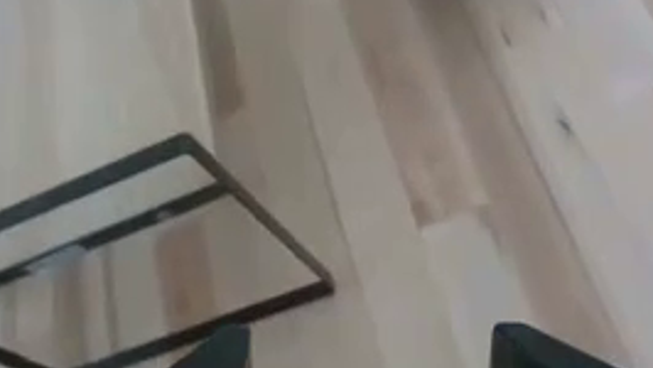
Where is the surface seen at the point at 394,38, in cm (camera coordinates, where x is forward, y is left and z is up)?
(55.8, -4.6, 10.1)

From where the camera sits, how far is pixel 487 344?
1.438ft

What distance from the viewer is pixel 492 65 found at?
519mm

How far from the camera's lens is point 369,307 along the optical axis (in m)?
0.47

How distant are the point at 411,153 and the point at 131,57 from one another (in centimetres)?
18.7

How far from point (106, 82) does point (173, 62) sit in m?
0.04

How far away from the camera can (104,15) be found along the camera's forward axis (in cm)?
44.9

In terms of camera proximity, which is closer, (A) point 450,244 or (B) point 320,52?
(A) point 450,244

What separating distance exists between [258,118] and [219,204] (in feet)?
0.23

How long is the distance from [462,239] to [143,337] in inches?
8.64

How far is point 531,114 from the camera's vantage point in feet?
1.61

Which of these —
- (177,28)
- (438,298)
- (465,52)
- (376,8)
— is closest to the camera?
(177,28)

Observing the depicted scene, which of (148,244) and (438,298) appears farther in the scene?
(148,244)

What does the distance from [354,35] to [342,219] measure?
0.472 feet

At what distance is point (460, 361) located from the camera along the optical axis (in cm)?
43.9

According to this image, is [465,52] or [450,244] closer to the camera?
[450,244]

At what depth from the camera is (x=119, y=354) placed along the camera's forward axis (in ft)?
1.72

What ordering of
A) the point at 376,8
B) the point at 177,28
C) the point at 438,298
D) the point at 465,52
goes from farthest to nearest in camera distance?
the point at 376,8 → the point at 465,52 → the point at 438,298 → the point at 177,28

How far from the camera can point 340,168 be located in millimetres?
526

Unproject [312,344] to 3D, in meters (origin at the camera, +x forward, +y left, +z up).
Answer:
(0.476, 0.009, -0.097)

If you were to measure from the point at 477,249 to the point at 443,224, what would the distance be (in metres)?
0.03

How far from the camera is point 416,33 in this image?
1.813 ft

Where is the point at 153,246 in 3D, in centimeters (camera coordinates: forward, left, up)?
(55.4, 12.2, -4.4)
